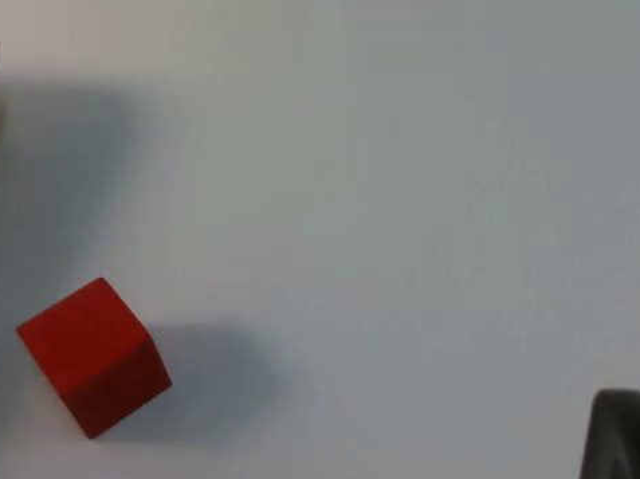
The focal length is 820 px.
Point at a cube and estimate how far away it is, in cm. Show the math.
Position in the image: (95, 353)
Endpoints: (60, 301), (134, 409)
Apparent span = sqrt((134 - 60)**2 + (409 - 301)**2) = 131 px
True span ~ 6.8 cm
Distance from the camera = focal length * true span / apparent span = 820 * 6.8 / 131 = 42.6 cm
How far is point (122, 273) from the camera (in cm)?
49.1
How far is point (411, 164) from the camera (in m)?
0.53
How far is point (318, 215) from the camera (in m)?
0.51
